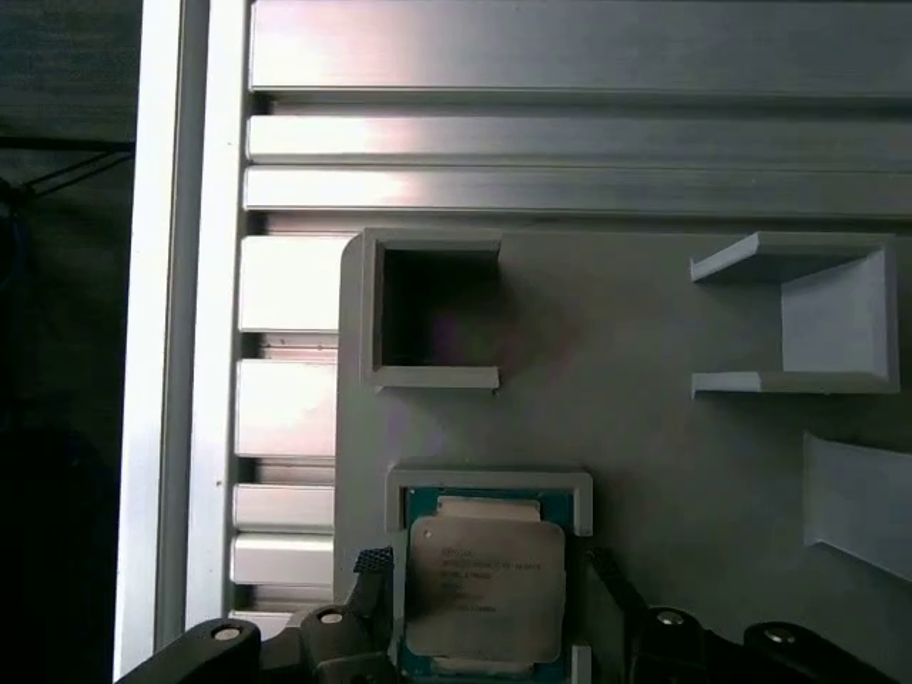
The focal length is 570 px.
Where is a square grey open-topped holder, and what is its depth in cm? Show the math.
Position in the image: (834, 277)
Edge pixels: (793, 234), (794, 392)
Apparent span = √((794 − 793)² + (392 − 234)²) = 158 px
True span ≈ 3.8 cm
Depth = focal length × true span / apparent span = 570 × 3.8 / 158 = 13.7 cm
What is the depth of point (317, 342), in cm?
18.5
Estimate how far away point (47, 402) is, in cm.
104.4
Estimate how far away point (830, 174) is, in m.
0.18
